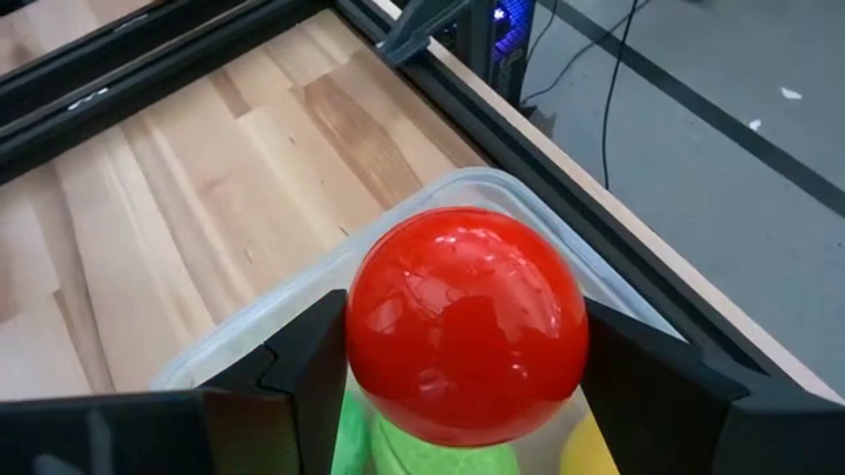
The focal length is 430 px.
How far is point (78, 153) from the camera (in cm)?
29.5
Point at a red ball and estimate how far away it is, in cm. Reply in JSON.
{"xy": [468, 317], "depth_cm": 7.9}
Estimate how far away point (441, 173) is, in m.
0.27
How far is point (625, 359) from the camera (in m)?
0.08
